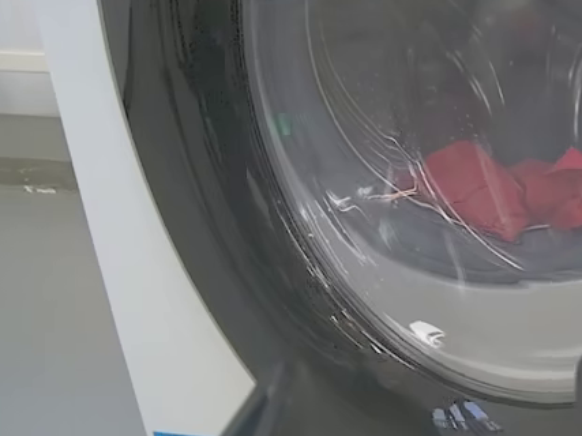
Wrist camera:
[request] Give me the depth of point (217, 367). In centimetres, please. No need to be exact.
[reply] 53 cm
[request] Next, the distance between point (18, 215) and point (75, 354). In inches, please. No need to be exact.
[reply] 18 in
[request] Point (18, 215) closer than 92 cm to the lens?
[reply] no
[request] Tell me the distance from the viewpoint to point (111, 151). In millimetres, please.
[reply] 462 mm
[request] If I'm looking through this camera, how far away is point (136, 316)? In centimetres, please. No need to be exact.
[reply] 52 cm
